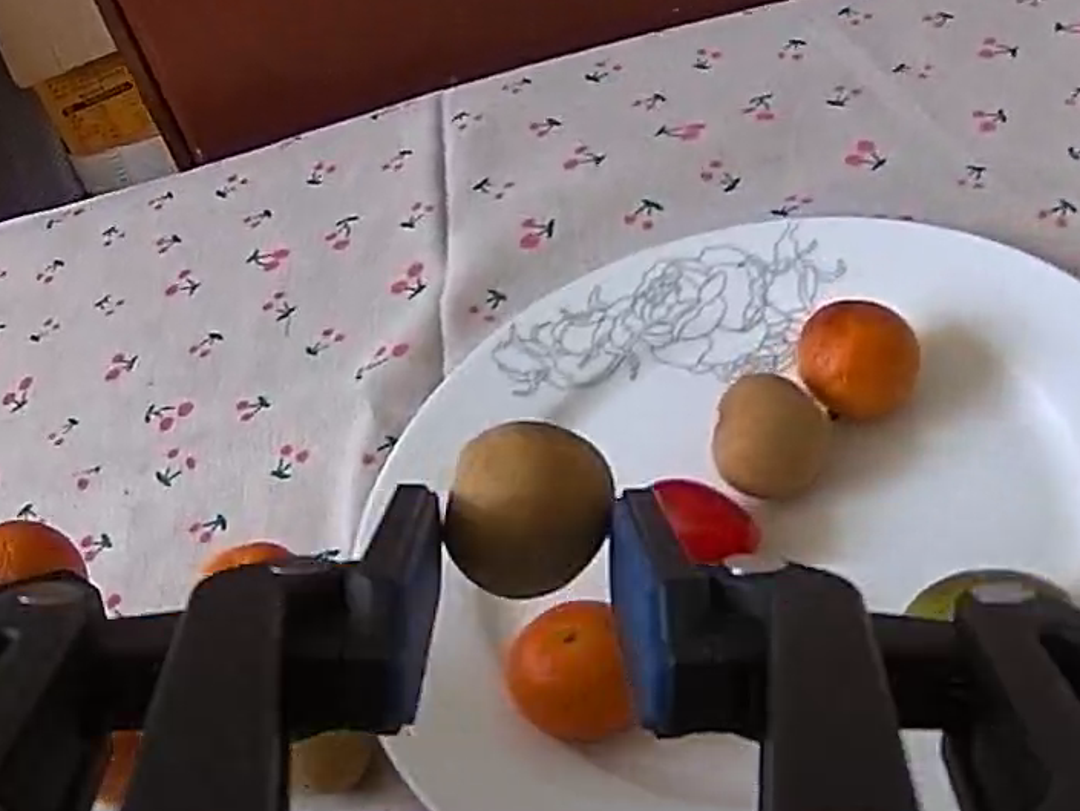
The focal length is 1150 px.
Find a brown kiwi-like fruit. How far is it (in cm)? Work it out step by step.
Pixel: (774, 436)
Edge pixels: (758, 497), (785, 377)
Size in the image = √((785 - 758)² + (497 - 377)²) = 123 px
True size ≈ 2.8 cm
Distance = focal length × true size / size in the image = 1150 × 2.8 / 123 = 26.2 cm
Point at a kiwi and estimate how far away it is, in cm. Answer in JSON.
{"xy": [527, 505], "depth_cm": 14.1}
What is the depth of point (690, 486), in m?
0.251
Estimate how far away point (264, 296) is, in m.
0.394
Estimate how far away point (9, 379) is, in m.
0.400
